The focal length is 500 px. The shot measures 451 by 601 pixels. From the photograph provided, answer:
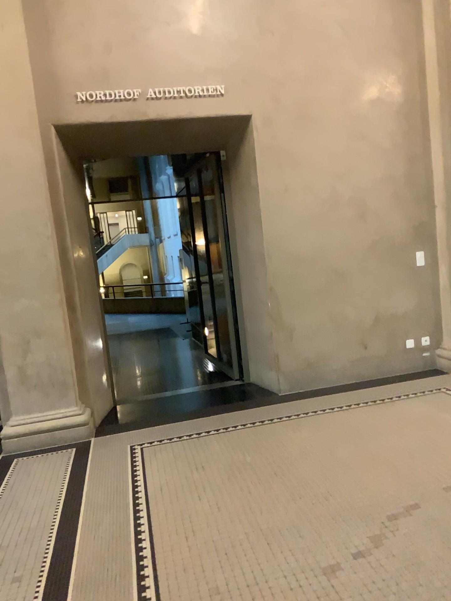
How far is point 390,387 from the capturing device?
4.74m

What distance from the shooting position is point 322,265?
4.95m

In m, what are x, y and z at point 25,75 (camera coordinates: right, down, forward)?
(-1.63, -1.80, 4.09)

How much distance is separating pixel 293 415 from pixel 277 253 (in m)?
1.54

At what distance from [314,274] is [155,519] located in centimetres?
287

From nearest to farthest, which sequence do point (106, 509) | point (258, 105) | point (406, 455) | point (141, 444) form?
point (106, 509) < point (406, 455) < point (141, 444) < point (258, 105)

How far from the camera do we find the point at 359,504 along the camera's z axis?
278 cm

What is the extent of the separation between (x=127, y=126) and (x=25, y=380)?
2403 millimetres

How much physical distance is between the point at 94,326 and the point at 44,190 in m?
1.38

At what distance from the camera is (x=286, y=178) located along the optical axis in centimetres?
478

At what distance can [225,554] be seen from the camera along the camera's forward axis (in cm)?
248

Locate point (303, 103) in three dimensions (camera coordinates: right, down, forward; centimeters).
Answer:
(76, -186, 484)

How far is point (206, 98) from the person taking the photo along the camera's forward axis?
4547mm

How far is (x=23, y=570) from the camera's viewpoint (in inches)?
98.7

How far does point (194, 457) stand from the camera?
362cm

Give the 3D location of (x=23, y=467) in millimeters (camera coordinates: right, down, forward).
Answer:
(-1513, 1305, 3742)

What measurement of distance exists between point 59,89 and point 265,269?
244 centimetres

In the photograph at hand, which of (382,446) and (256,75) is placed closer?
(382,446)

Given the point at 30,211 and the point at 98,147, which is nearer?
the point at 30,211

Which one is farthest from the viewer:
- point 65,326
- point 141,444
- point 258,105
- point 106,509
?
point 258,105

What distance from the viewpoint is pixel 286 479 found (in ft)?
10.4

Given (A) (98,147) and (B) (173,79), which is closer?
(B) (173,79)

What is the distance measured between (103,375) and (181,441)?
51.1 inches
